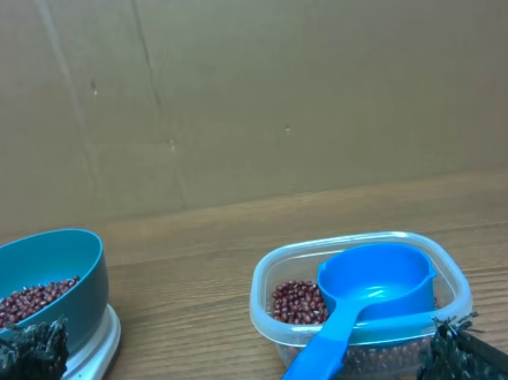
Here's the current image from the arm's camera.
<question>In this wrist-cam shot, is the round glossy blue bowl seen at 58,255 on the left or the right side of the fingers?</question>
<answer>left</answer>
<question>Does the TCP fall short of the small blue scoop seen at 374,280 after 360 mm along its heading? Write 1 for yes and 0 for no.</question>
<answer>0</answer>
<question>Report the distance the round glossy blue bowl seen at 58,255 lies ahead of the fingertips along the gripper's heading. Measure in millimeters.</question>
<answer>270</answer>
